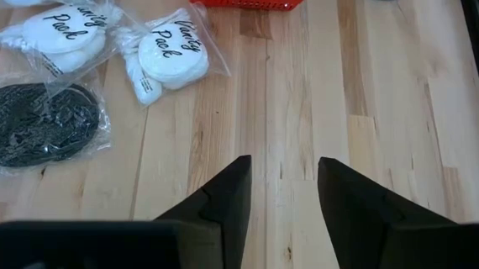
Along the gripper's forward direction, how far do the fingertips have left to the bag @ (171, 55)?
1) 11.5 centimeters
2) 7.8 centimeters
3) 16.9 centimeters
3

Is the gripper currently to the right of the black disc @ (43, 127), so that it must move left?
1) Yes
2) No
1

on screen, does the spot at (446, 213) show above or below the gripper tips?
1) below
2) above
1

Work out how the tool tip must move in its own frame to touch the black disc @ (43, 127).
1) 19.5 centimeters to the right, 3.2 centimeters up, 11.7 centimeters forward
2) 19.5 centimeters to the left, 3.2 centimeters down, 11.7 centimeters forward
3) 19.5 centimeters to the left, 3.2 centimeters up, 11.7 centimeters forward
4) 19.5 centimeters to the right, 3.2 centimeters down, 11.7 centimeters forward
2

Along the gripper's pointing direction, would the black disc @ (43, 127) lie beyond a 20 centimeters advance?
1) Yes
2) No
2

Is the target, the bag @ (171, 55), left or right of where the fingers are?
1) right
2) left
2

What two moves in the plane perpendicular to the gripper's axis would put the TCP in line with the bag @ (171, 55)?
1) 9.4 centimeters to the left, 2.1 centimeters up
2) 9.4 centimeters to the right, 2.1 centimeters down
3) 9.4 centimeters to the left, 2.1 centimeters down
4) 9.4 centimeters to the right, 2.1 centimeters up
1

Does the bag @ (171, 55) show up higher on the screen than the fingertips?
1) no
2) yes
2

